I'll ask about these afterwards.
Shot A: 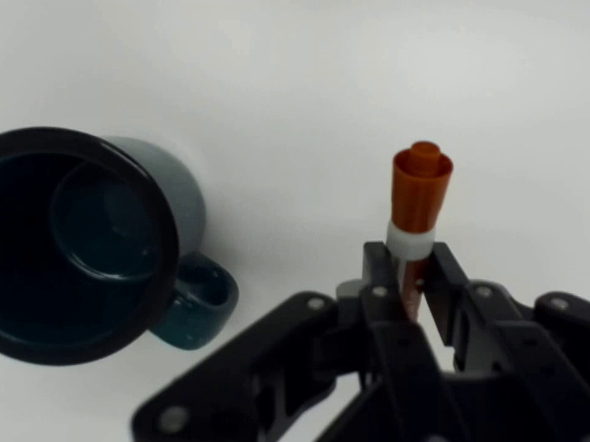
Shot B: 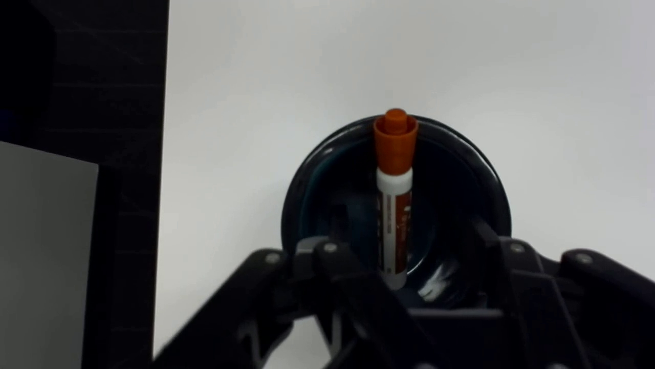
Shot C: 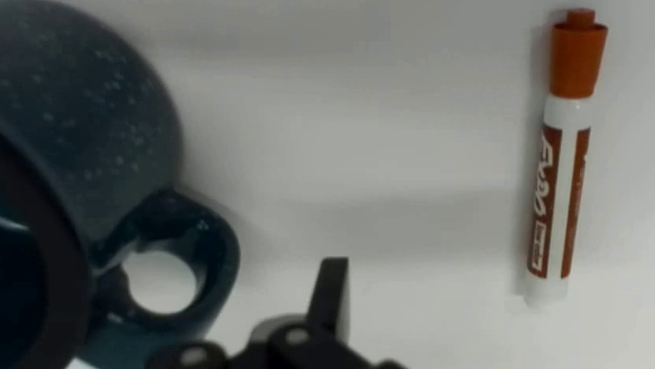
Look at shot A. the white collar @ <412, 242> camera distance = 15 centimeters
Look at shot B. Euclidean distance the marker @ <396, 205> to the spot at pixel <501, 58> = 16 centimeters
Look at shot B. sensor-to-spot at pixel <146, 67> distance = 103 centimeters
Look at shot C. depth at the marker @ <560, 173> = 20 centimeters
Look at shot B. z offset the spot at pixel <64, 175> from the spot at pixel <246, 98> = 56 centimeters
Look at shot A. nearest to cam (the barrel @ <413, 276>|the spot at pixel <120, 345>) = the barrel @ <413, 276>
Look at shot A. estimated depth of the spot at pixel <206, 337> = 22 centimeters
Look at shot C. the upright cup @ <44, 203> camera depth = 14 centimeters
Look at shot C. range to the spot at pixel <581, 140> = 20 centimeters
